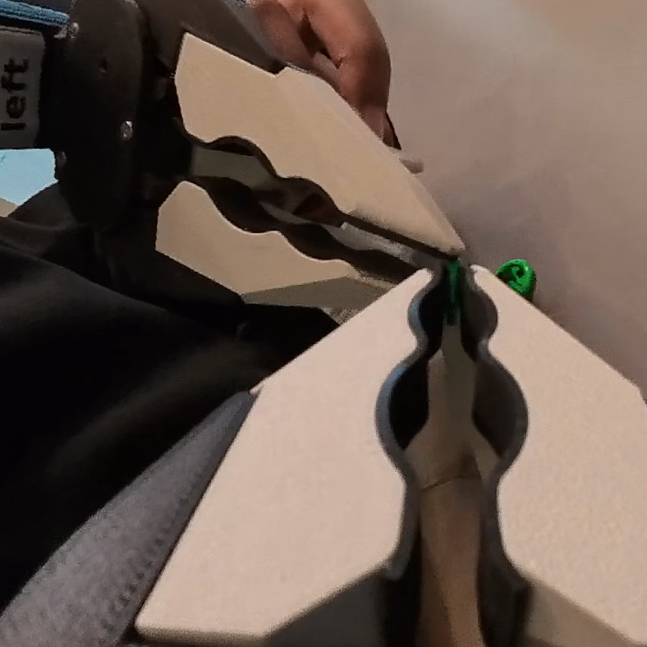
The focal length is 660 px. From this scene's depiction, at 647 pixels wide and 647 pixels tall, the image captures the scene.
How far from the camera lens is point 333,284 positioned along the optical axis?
0.168 meters

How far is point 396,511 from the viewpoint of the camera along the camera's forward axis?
0.250 feet

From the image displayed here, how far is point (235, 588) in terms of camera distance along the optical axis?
0.071 m

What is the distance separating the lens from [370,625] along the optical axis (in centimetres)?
7.0

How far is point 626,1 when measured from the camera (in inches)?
9.05

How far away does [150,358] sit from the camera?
1.025 ft

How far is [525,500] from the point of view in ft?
0.245

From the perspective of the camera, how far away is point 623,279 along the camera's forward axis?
17.2 cm

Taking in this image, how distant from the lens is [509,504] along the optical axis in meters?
0.075
